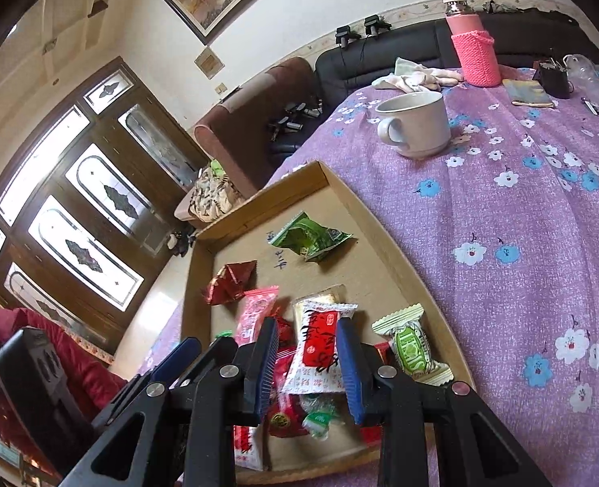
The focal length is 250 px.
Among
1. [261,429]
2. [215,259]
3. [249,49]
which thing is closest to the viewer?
[261,429]

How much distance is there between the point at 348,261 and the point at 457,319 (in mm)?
109

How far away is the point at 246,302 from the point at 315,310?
8.5 cm

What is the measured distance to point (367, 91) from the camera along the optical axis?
1.670 ft

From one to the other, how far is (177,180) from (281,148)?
2.202 metres

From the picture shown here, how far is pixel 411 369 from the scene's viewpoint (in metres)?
0.117

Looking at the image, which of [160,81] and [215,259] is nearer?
[215,259]

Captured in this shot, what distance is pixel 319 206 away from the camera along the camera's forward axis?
0.299 metres

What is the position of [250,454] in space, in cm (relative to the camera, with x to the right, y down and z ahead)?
(-3.7, 15.2, 12.9)

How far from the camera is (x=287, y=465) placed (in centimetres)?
12.2

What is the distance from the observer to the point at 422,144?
23.5cm

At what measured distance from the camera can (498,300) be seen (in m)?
0.125

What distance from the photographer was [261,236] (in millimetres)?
316

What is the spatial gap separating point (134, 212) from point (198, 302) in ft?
9.585

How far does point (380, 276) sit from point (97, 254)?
307.8cm

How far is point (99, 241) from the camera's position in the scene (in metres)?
2.152

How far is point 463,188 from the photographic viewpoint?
199 millimetres

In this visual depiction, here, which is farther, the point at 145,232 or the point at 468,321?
the point at 145,232

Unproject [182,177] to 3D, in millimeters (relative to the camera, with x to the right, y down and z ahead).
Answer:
(-1538, -888, 2928)

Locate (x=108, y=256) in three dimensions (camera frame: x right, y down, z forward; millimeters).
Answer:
(-2219, 114, 2256)

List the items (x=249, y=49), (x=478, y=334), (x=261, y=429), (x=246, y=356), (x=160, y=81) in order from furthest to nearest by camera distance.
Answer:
(x=160, y=81) → (x=249, y=49) → (x=261, y=429) → (x=478, y=334) → (x=246, y=356)

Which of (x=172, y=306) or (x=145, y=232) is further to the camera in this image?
(x=145, y=232)

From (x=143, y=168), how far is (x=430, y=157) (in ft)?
10.398
